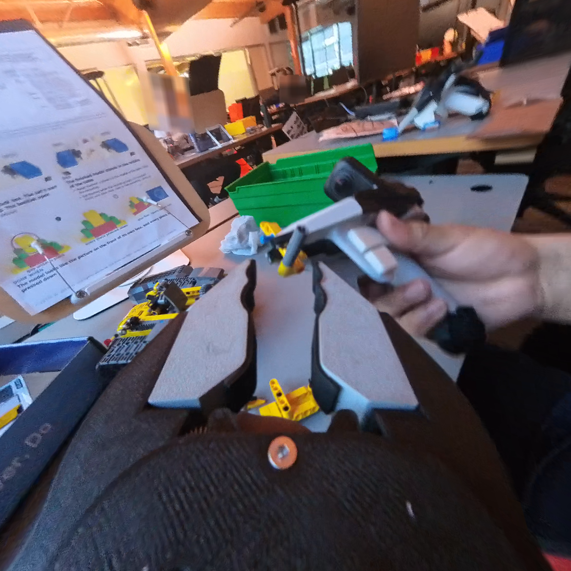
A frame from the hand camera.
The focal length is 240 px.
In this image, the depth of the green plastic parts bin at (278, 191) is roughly 19.0 inches.
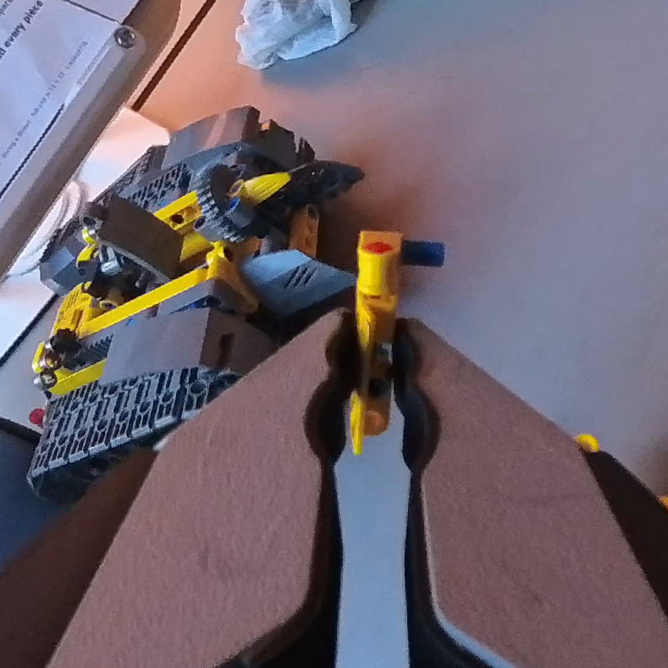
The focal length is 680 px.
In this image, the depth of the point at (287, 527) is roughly 3.2 inches.
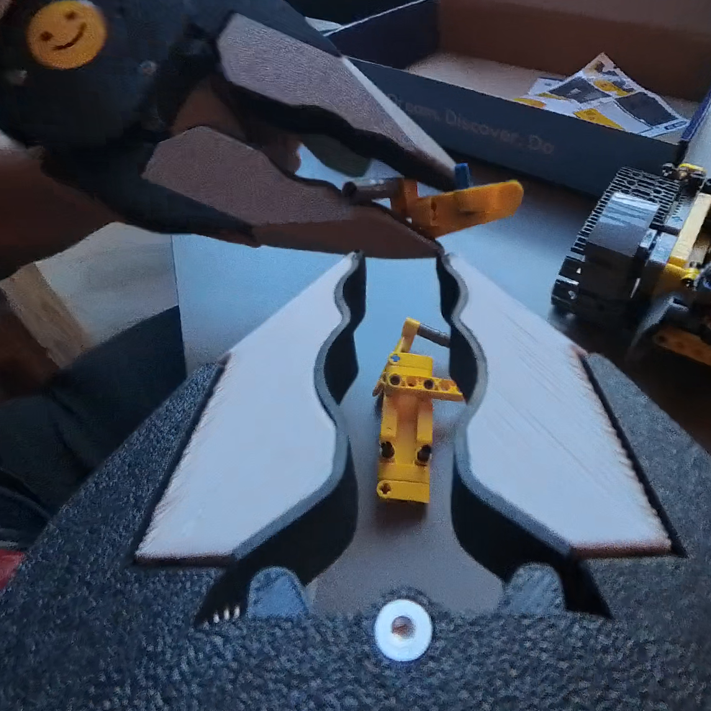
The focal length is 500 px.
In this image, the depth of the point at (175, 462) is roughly 3.1 inches.
